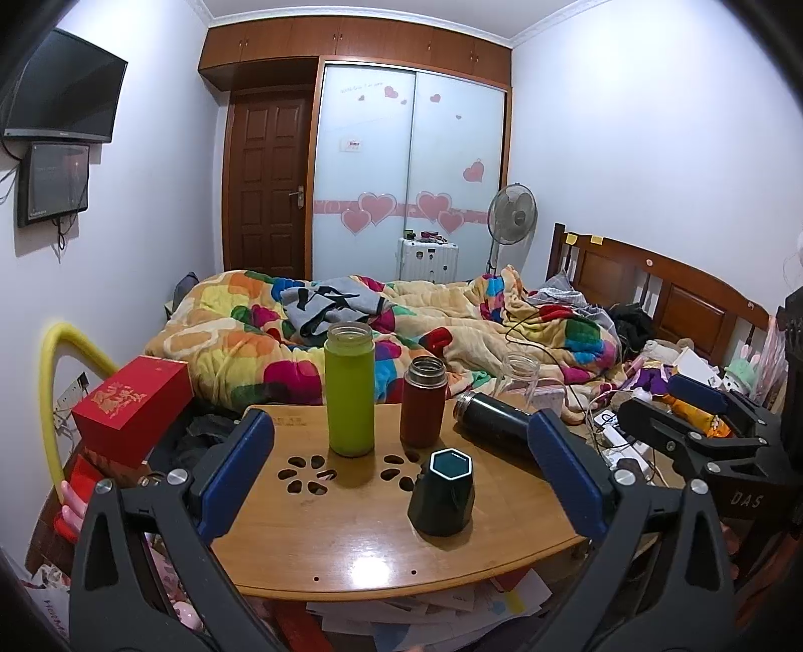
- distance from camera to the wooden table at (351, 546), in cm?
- ~26.4 centimetres
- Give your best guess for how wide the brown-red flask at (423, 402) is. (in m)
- ~0.058 metres
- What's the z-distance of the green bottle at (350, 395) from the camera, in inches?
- ~14.3 inches
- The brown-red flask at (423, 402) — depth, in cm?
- ~39.7 centimetres
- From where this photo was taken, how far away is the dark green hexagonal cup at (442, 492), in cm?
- ~26.9 centimetres
